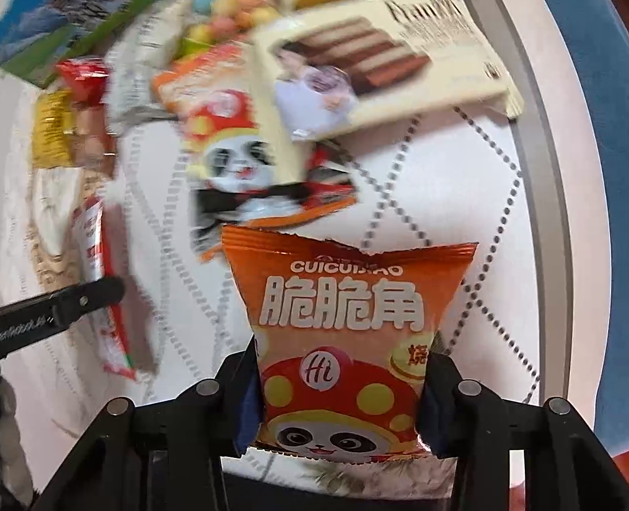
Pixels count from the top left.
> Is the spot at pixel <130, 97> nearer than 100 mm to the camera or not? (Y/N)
N
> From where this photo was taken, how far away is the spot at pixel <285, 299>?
Around 81 mm.
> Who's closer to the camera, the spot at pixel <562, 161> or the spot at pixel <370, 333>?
Looks like the spot at pixel <370, 333>.
